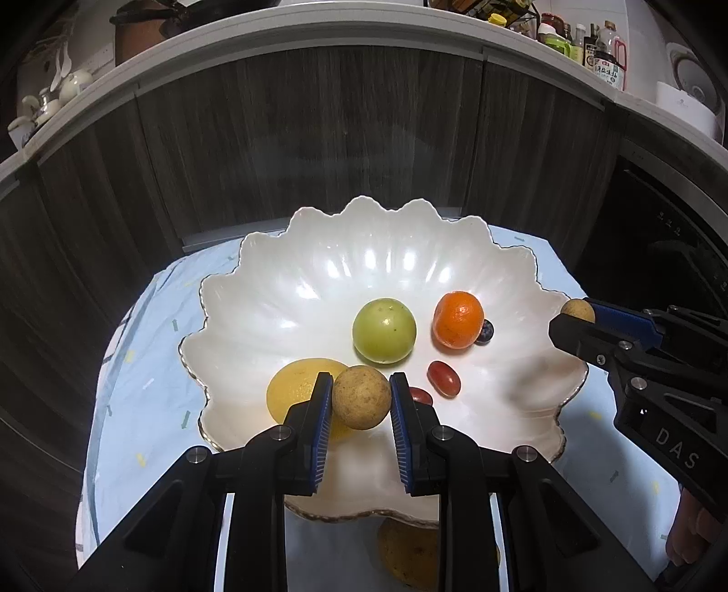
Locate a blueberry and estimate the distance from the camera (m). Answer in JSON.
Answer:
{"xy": [487, 331], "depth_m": 0.217}

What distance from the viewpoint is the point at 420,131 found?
0.40 m

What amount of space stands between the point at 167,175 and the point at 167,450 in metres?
0.45

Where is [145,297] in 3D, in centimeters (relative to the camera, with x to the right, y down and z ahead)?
(-26.5, -1.5, 27.0)

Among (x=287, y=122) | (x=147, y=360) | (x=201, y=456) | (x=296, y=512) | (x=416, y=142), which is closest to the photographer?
(x=201, y=456)

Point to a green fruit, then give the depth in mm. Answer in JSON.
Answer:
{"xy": [383, 330], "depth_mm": 191}

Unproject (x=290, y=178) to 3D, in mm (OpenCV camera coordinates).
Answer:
(-120, -224, 431)

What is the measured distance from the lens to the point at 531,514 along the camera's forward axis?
4.0cm

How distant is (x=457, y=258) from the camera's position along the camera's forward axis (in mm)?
263

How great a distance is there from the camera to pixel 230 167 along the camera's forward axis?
39.3cm

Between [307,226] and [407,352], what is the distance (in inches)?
6.07

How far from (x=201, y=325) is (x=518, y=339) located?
0.29 metres

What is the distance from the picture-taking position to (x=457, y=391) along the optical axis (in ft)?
0.62

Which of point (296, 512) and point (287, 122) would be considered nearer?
point (296, 512)

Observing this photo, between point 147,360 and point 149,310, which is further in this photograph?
point 149,310

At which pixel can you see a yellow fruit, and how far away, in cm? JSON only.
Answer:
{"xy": [298, 387], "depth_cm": 14.5}

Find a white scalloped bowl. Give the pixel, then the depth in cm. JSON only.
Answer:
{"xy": [319, 273], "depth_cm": 26.7}

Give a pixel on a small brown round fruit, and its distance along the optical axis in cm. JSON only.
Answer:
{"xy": [361, 397], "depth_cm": 10.4}

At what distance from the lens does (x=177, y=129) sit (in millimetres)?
315

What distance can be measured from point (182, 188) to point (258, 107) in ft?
0.66

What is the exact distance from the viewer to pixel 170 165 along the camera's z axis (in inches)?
14.04

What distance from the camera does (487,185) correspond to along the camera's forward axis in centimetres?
48.1
